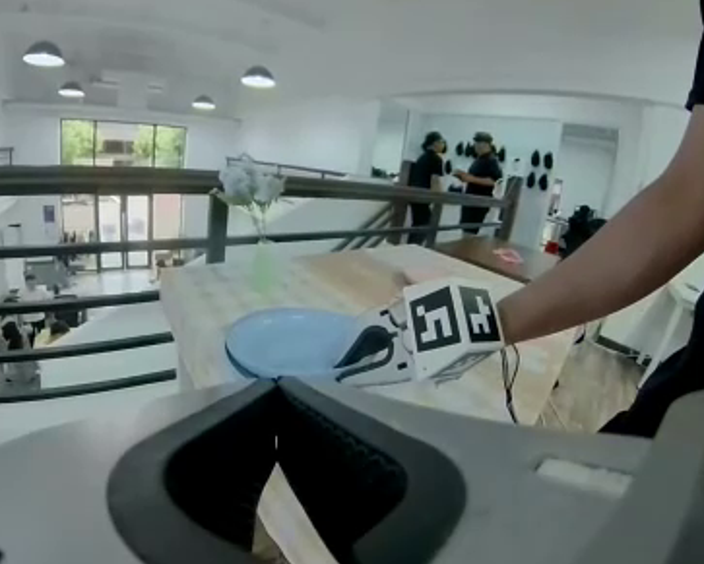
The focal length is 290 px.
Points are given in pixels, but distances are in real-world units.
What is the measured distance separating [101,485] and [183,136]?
699.1 centimetres

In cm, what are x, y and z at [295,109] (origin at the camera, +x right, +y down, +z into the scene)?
(-91.4, -313.3, 469.2)

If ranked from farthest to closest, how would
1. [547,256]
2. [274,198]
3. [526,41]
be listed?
1. [526,41]
2. [547,256]
3. [274,198]

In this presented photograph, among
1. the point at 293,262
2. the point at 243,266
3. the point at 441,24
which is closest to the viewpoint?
the point at 243,266

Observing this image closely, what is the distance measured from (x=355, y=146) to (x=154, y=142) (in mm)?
4315

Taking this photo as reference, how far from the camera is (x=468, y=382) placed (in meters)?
0.541

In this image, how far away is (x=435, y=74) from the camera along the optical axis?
308.3cm

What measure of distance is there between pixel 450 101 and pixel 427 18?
1.348 m

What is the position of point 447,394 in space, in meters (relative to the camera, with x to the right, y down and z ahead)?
(0.163, 0.190, 0.503)

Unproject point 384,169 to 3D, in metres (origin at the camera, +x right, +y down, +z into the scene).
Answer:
(0.631, -1.944, 4.987)

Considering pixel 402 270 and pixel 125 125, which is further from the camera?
pixel 125 125

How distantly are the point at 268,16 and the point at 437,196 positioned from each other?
405.5 centimetres

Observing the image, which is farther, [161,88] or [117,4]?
[161,88]

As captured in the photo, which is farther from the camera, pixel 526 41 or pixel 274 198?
pixel 526 41

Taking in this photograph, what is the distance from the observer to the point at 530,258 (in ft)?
5.857

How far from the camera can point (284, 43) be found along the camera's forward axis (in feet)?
13.107

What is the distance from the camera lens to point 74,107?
11.103 ft

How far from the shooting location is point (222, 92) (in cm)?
510.4

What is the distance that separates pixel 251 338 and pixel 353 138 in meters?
4.314

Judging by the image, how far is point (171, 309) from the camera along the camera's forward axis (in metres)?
0.567

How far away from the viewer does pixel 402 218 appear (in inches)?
152.14

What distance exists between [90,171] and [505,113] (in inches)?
202.24

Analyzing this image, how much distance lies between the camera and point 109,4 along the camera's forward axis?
6.472 feet
